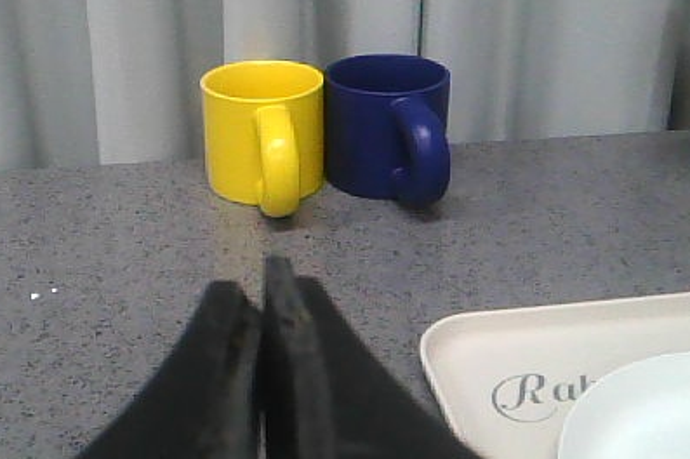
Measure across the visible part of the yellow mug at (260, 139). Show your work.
Real span ≈ 8.3 cm
Edge pixels: (205, 139), (322, 139)
Span in the image = 322 − 205 = 117 px
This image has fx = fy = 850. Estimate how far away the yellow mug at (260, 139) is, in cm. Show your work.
Depth = focal length × real span / span in the image = 850 × 8.3 / 117 = 60.3 cm
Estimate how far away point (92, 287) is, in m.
0.514
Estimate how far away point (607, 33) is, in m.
0.660
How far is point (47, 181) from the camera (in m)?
0.651
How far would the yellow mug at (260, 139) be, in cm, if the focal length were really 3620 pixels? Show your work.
Depth = focal length × real span / span in the image = 3620 × 8.3 / 117 = 256.8 cm
